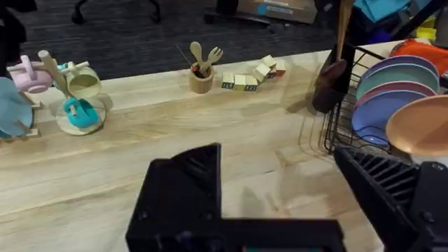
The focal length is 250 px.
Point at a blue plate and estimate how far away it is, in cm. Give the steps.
Location: (372, 114)
Edges: (362, 138), (400, 90)
Size in the image = √((400 − 362)² + (138 − 90)²) = 61 px
True size ≈ 15.4 cm
Distance from the camera = focal length × true size ÷ size in the image = 250 × 15.4 ÷ 61 = 63.1 cm
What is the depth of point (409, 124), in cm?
55.1
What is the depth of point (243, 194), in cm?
57.3
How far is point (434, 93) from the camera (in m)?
0.56
